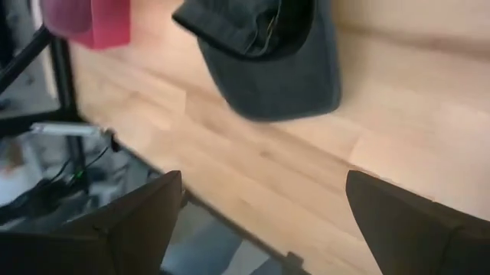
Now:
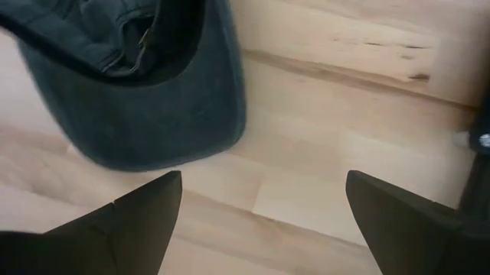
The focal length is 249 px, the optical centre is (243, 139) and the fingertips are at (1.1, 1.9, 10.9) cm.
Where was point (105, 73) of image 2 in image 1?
[245, 55]
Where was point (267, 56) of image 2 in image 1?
[380, 32]
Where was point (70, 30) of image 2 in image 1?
[224, 25]
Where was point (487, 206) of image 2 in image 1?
out of view
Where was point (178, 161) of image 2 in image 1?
[293, 118]
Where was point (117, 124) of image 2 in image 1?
[253, 89]
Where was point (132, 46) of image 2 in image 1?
[262, 31]
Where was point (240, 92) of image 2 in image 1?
[334, 69]
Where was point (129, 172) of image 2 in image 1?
[261, 122]
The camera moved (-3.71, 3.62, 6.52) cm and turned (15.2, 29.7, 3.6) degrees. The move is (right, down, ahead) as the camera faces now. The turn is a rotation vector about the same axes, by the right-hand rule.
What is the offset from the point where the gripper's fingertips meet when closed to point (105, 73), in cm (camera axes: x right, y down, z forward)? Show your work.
Same point in image 1: (245, 55)
Lens distortion: small
With the camera's turn undone = (245, 55) rotated by (-15.2, -29.7, -3.6) degrees = (103, 123)
Shift in y = 123 - 73 = 50 px
Pixels from centre = 123 - 139 = -16 px
Depth = (focal length × move down - pixels from centre × move ahead) / shift = (249 × 3.62 - (-16) × 6.52) / 50 = (901.38 - (-104.32)) / 50 = 1005.7 / 50 = 20.1 cm
Right of the camera = (x - centre x) × depth / focal length = (105 - 243) × 20.1 / 249 = -11.1 cm
Down from the camera = (y - centre y) × depth / focal length = (73 - 139) × 20.1 / 249 = -5.3 cm
Offset = (right, down, depth) - fingertips = (-11.1, -5.3, 20.1) - (1.1, 1.9, 10.9) = (-12.2, -7.2, 9.2) cm
Between the fingers? no
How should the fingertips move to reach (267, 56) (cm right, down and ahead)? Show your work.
Same point in image 1: (380, 32)
Lens distortion: small
With the camera's turn undone = (380, 32) rotated by (-15.2, -29.7, -3.6) degrees = (231, 109)
Shift in y = 109 - 56 = 53 px
Pixels from centre = 109 - 139 = -30 px
Depth = (focal length × move down - pixels from centre × move ahead) / shift = (249 × 3.62 - (-30) × 6.52) / 53 = (901.38 - (-195.6)) / 53 = 1096.98 / 53 = 20.7 cm
Right of the camera = (x - centre x) × depth / focal length = (267 - 243) × 20.7 / 249 = 2.0 cm
Down from the camera = (y - centre y) × depth / focal length = (56 - 139) × 20.7 / 249 = -6.9 cm
Offset = (right, down, depth) - fingertips = (2.0, -6.9, 20.7) - (1.1, 1.9, 10.9) = (0.9, -8.8, 9.8) cm
Between the fingers? no
